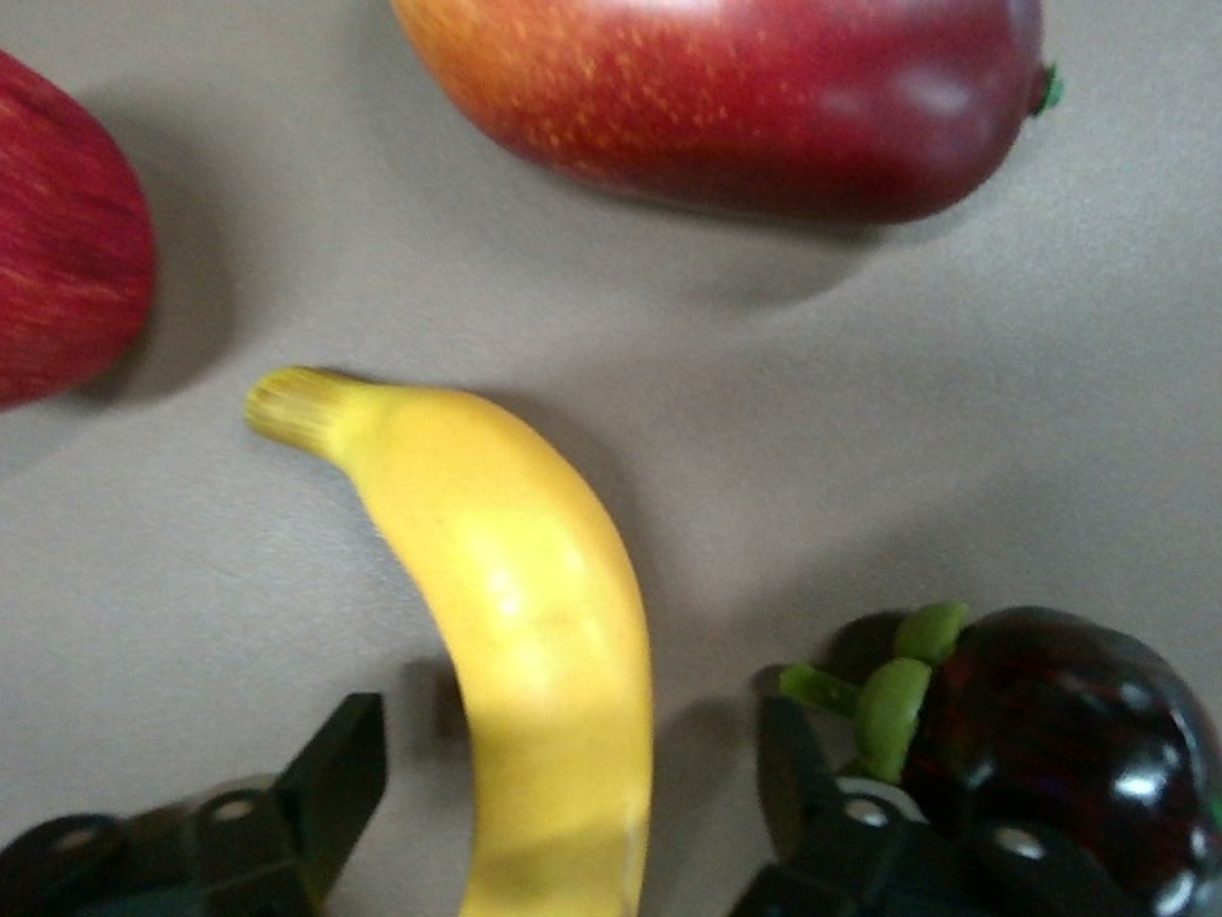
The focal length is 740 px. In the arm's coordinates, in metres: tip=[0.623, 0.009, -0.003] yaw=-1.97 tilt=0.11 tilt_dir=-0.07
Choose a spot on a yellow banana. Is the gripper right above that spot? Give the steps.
Yellow banana: at (526, 633)
Where the gripper would land: (570, 746)
Gap right in the image ≈ -0.004 m
Gap up in the image ≈ 0.032 m
Image right, in the arm's axes = (cos(yaw), sin(yaw)) = (cos(-1.97), sin(-1.97)) = (-0.389, -0.921)
Image up, in the arm's axes = (-sin(yaw), cos(yaw)) = (0.921, -0.389)
Move = gap right × image right + gap up × image up = -0.004 × (-0.389, -0.921) + 0.032 × (0.921, -0.389) = (0.031, -0.009) m
Target = tip + move = (0.623, 0.009) + (0.031, -0.009) = (0.654, 0.000) m
Length of the move = √(0.031² + (-0.009)²) = 0.032 m
Lined up (within 0.02 m)? 0.032 ≥ 0.02, so no
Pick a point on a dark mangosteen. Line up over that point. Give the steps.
Dark mangosteen: at (1051, 734)
Where the gripper would land: (570, 746)
Gap right in the image ≈ 0.082 m
Gap up in the image ≈ 0.017 m
Image right, in the arm's axes = (cos(yaw), sin(yaw)) = (cos(-1.97), sin(-1.97)) = (-0.389, -0.921)
Image up, in the arm's axes = (-sin(yaw), cos(yaw)) = (0.921, -0.389)
Move = gap right × image right + gap up × image up = 0.082 × (-0.389, -0.921) + 0.017 × (0.921, -0.389) = (-0.016, -0.082) m
Target = tip + move = (0.623, 0.009) + (-0.016, -0.082) = (0.607, -0.073) m
Length of the move = √((-0.016)² + (-0.082)²) = 0.084 m
Lined up before the move (within 0.02 m)? 0.084 ≥ 0.02, so no
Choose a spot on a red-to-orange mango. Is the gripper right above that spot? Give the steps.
Red-to-orange mango: at (745, 98)
Where the gripper would land: (570, 746)
Gap right in the image ≈ 0.035 m
Gap up in the image ≈ 0.118 m
Image right, in the arm's axes = (cos(yaw), sin(yaw)) = (cos(-1.97), sin(-1.97)) = (-0.389, -0.921)
Image up, in the arm's axes = (-sin(yaw), cos(yaw)) = (0.921, -0.389)
Move = gap right × image right + gap up × image up = 0.035 × (-0.389, -0.921) + 0.118 × (0.921, -0.389) = (0.095, -0.078) m
Target = tip + move = (0.623, 0.009) + (0.095, -0.078) = (0.718, -0.069) m
Length of the move = √(0.095² + (-0.078)²) = 0.123 m
Lined up (within 0.02 m)? 0.123 ≥ 0.02, so no
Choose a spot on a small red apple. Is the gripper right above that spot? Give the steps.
Small red apple: at (58, 230)
Where the gripper would land: (570, 746)
Gap right in the image ≈ -0.082 m
Gap up in the image ≈ 0.103 m
Image right, in the arm's axes = (cos(yaw), sin(yaw)) = (cos(-1.97), sin(-1.97)) = (-0.389, -0.921)
Image up, in the arm's axes = (-sin(yaw), cos(yaw)) = (0.921, -0.389)
Move = gap right × image right + gap up × image up = -0.082 × (-0.389, -0.921) + 0.103 × (0.921, -0.389) = (0.127, 0.035) m
Target = tip + move = (0.623, 0.009) + (0.127, 0.035) = (0.750, 0.044) m
Length of the move = √(0.127² + 0.035²) = 0.132 m
Lined up (within 0.02 m)? 0.132 ≥ 0.02, so no
